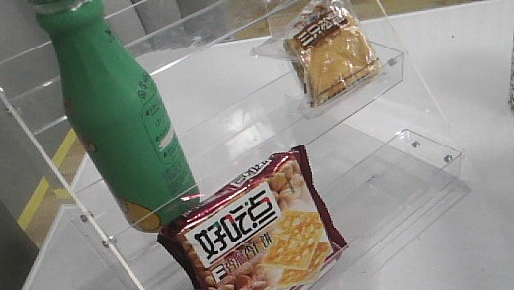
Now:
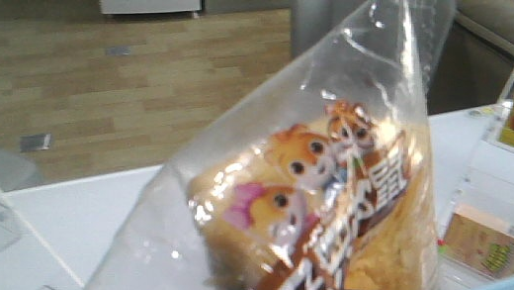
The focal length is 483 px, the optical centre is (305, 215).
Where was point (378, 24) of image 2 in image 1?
out of view
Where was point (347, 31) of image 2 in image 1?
out of view
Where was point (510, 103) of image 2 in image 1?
out of view
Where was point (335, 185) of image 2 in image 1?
out of view
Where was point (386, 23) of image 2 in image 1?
out of view
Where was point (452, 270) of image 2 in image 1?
out of view
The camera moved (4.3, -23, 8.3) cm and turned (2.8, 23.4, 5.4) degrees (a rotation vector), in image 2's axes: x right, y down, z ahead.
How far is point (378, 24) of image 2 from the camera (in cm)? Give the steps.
Match in image 1: out of view, so can't triangulate
Depth ≈ 12.8 cm
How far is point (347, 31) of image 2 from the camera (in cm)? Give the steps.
Match in image 1: out of view, so can't triangulate
Depth ≈ 12.7 cm
